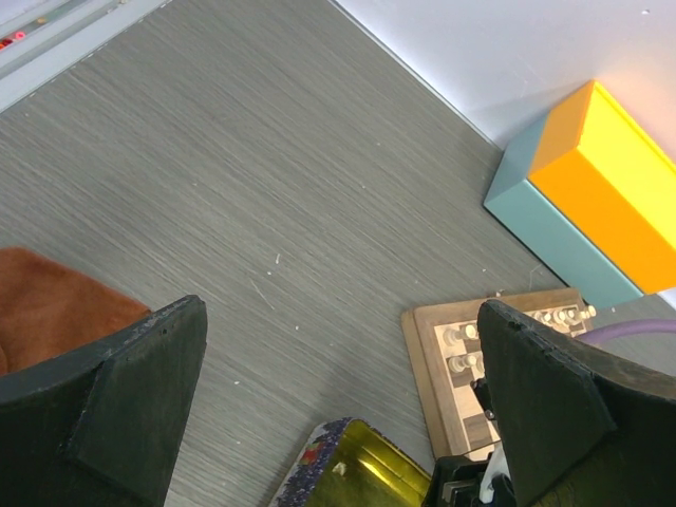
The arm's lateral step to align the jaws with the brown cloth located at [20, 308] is 8.0 inches to the left.
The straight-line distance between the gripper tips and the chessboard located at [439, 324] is 13.0 inches.
